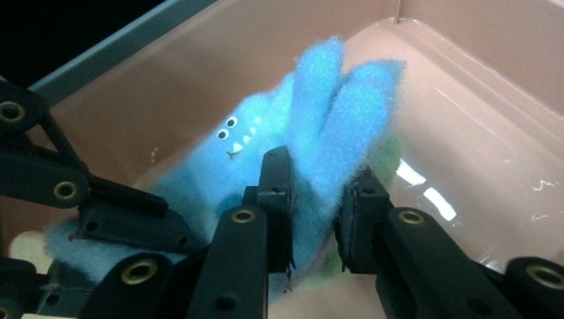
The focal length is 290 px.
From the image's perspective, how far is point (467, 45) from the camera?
0.182 meters

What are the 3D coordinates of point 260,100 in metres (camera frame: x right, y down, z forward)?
(-0.008, -0.023, 0.114)

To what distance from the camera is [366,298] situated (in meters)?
0.144

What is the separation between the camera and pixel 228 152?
0.349ft

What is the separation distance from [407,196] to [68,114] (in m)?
0.186

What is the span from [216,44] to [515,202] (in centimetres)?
18.0

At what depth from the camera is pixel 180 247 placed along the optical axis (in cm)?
8.1

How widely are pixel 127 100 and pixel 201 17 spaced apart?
0.201 feet

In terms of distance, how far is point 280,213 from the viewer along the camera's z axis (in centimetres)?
7.4

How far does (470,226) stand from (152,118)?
18.8 centimetres

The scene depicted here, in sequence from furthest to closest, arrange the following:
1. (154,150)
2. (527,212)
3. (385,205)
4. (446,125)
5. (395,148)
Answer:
(154,150) → (446,125) → (527,212) → (395,148) → (385,205)

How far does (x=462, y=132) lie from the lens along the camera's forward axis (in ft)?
0.549

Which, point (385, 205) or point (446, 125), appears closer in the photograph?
point (385, 205)

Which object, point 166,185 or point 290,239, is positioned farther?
point 166,185

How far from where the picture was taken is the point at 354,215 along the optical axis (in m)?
0.075

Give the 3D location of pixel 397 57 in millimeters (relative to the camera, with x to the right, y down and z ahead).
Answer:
(79, -70, 198)

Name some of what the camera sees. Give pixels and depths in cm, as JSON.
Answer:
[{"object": "glossy pink floor", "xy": [466, 113], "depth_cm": 17.1}]

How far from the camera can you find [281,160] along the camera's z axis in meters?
0.089
